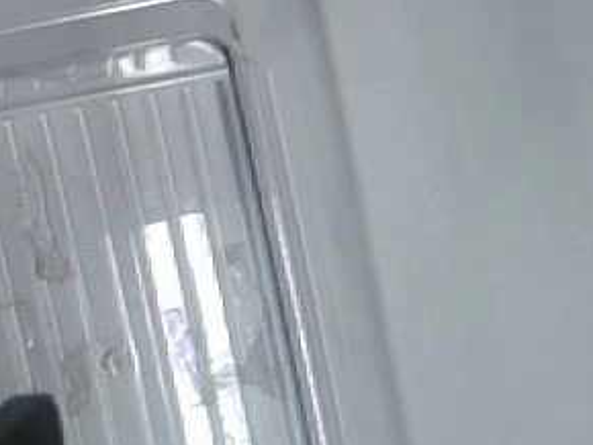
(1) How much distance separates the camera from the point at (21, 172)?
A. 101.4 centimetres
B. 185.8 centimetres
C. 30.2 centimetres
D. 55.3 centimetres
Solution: C.
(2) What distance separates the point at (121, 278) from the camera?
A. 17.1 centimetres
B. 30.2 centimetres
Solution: B.
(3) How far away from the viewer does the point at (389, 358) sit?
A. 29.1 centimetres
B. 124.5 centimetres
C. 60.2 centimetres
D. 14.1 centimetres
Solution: A.
